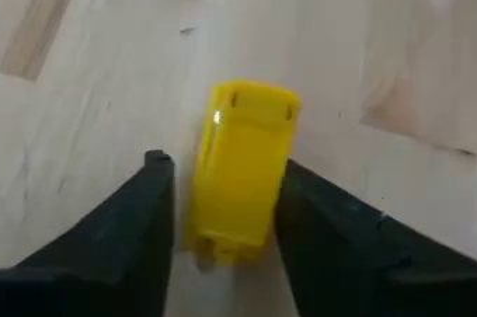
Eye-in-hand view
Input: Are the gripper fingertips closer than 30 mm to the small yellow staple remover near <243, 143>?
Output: Yes.
